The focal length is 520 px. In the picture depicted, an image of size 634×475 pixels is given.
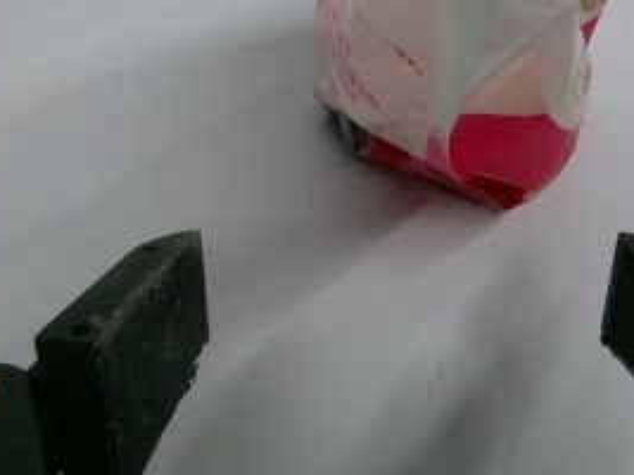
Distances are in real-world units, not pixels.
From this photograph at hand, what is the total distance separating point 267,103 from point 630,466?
14.2cm

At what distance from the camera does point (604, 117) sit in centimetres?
17.6

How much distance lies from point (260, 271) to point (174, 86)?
0.074 meters

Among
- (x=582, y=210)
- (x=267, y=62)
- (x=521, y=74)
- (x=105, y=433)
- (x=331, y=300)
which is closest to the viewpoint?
(x=105, y=433)

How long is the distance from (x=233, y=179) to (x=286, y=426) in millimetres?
71

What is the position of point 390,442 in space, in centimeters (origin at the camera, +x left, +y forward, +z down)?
(-1.7, 11.4, 4.6)

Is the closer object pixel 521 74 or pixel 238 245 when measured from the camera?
pixel 521 74

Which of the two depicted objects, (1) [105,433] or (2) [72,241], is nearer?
(1) [105,433]

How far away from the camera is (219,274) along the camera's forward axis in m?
0.135

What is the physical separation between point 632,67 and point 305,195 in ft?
0.480

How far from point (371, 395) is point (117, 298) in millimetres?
68

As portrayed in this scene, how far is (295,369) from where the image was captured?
0.122m

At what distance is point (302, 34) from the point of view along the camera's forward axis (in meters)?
0.189

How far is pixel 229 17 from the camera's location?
0.629 ft

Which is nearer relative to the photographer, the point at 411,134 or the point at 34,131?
the point at 411,134

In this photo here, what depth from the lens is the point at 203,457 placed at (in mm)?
111

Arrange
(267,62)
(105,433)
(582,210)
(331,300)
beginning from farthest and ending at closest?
(267,62)
(582,210)
(331,300)
(105,433)

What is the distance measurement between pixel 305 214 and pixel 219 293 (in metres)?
0.032

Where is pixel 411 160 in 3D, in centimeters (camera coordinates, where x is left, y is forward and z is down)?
(-2.6, 13.8, -2.1)

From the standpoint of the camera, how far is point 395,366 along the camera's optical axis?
0.124 metres

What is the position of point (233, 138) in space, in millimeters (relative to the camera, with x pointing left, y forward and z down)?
(25, 159, -30)

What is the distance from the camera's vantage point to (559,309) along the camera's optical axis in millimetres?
134

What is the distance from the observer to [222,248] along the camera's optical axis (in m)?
0.139
